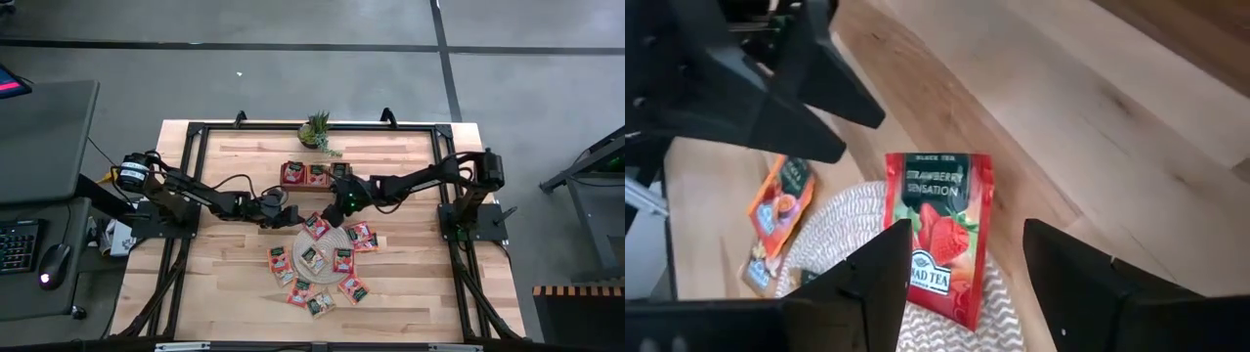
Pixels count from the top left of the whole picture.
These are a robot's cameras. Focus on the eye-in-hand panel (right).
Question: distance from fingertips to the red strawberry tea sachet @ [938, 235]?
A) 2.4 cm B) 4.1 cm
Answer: B

